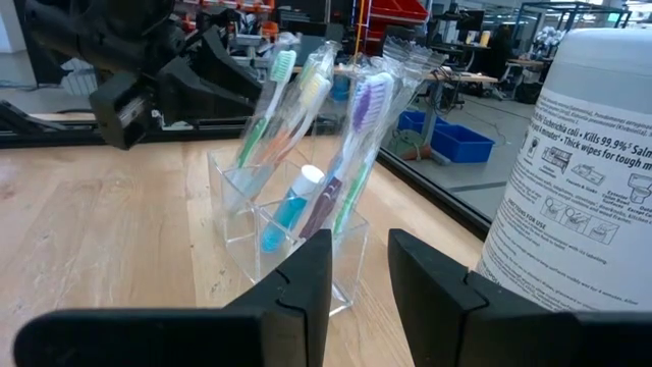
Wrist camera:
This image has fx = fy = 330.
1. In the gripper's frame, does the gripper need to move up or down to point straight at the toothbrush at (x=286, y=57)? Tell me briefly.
Go up.
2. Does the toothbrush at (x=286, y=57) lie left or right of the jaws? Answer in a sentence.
To bring the tool in line with the toothbrush at (x=286, y=57), nudge it left.
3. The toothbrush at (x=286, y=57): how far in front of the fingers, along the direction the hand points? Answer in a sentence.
The forward distance from the fingertips along the approach axis to the toothbrush at (x=286, y=57) is 177 mm.
